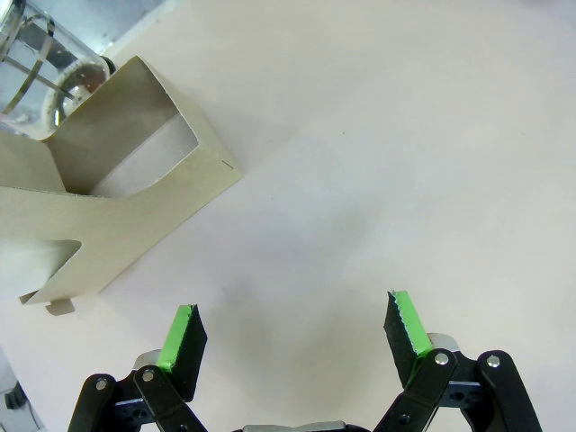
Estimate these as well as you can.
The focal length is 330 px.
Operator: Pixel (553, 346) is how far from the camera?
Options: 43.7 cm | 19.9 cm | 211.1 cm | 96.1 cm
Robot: 19.9 cm
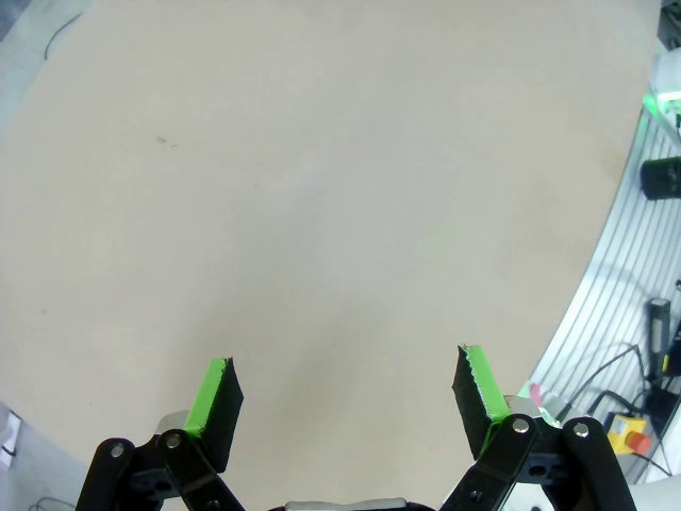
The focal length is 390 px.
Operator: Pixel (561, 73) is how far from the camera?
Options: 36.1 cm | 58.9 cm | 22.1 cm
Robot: 36.1 cm
